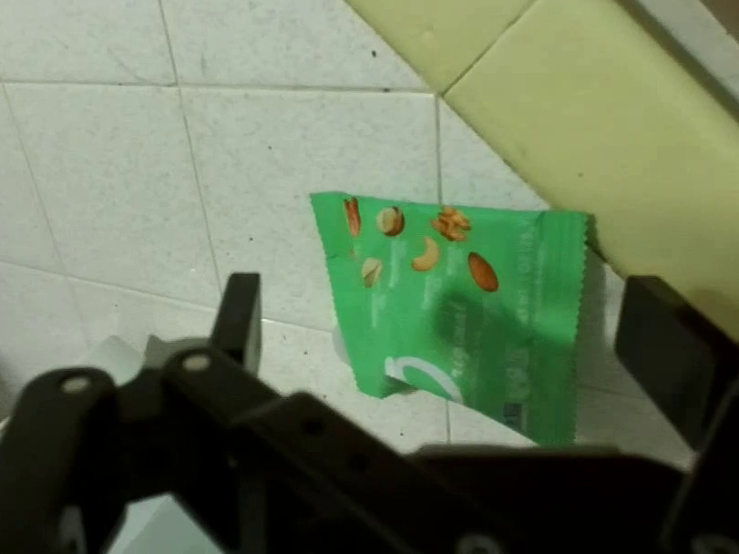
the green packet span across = 6.9 centimetres
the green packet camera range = 23.2 centimetres
